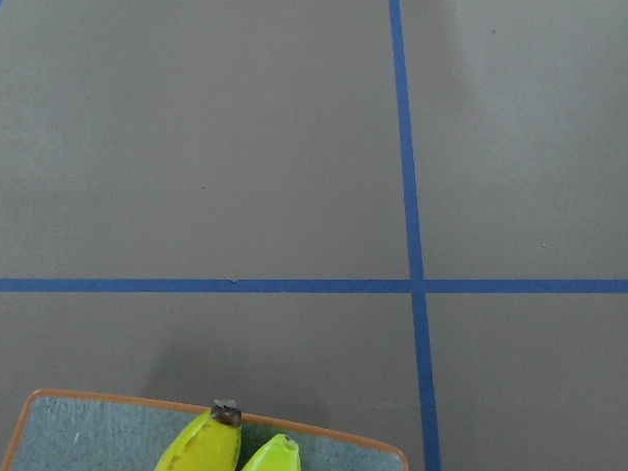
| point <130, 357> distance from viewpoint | 33 cm |
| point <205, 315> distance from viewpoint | 34 cm |
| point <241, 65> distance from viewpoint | 44 cm |
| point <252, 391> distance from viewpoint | 32 cm |
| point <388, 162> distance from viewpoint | 39 cm |
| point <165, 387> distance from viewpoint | 32 cm |
